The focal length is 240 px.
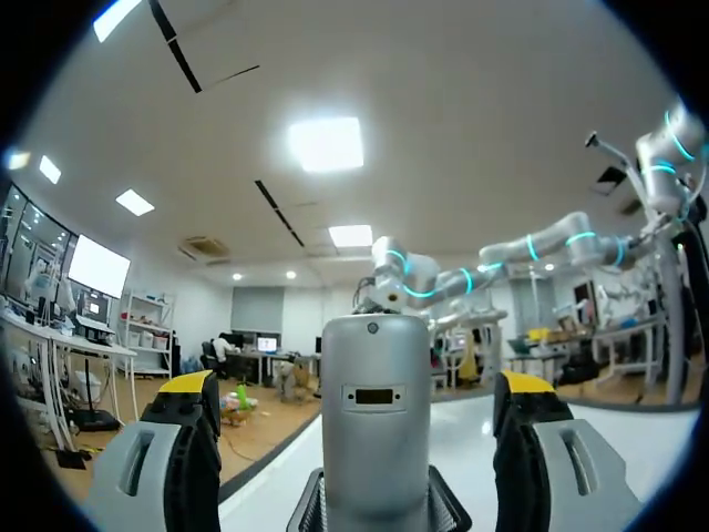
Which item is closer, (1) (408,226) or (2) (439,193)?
(2) (439,193)

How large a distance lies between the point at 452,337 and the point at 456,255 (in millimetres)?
1836

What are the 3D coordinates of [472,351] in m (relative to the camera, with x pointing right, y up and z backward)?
(2.112, -1.469, -3.891)

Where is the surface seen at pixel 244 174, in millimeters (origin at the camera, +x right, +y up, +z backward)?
(-1258, 1079, -2169)

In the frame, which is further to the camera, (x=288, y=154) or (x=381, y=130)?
(x=288, y=154)

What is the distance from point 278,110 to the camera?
4.905 feet

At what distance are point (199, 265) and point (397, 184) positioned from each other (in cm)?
438.3

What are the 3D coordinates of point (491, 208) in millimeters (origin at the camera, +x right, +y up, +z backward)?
(1795, 888, -2773)

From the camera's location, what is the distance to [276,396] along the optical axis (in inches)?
142.65

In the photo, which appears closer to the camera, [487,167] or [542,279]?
[487,167]

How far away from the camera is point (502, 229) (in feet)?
10.660

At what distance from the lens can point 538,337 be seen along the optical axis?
357.7 centimetres

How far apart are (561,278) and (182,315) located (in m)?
8.404

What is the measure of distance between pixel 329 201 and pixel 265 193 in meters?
0.789

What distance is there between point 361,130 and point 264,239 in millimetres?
2482

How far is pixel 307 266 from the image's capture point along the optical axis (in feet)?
14.786

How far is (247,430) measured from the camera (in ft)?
6.111

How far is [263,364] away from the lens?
4.475 m

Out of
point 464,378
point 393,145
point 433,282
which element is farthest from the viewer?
point 464,378

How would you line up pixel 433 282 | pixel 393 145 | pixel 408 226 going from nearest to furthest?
pixel 433 282 → pixel 393 145 → pixel 408 226

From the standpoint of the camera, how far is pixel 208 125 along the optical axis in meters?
1.462

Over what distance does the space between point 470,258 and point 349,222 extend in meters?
2.582

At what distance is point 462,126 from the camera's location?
1.653 m
